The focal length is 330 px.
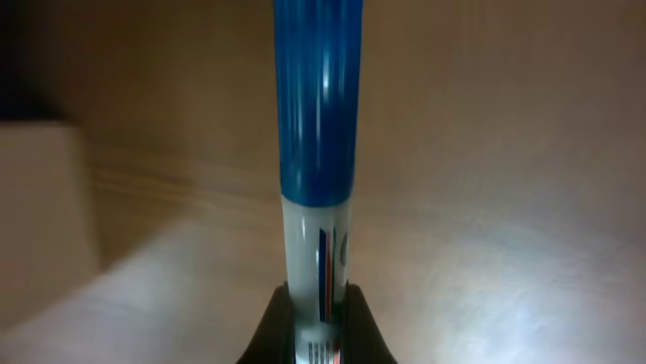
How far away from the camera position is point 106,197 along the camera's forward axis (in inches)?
10.45

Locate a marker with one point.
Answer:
(318,101)

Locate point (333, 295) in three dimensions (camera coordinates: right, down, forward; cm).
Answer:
(0.3, 2.7, 7.7)

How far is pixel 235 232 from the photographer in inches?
9.67

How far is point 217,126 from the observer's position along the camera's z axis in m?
0.229

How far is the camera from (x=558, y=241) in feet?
0.646

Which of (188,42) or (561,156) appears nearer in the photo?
(561,156)

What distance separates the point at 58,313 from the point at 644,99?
47.7 cm

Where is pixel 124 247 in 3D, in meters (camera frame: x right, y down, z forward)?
(-0.164, 0.056, 0.274)

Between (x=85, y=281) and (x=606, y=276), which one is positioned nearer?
(x=606, y=276)

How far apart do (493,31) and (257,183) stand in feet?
0.562

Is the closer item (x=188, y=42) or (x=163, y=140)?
(x=188, y=42)

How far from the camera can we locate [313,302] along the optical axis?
77mm

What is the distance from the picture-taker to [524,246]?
0.202m

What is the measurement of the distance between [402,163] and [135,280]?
0.243m

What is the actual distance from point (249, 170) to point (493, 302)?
0.613 feet

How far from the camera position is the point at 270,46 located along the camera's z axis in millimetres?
208

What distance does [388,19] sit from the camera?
0.622 feet
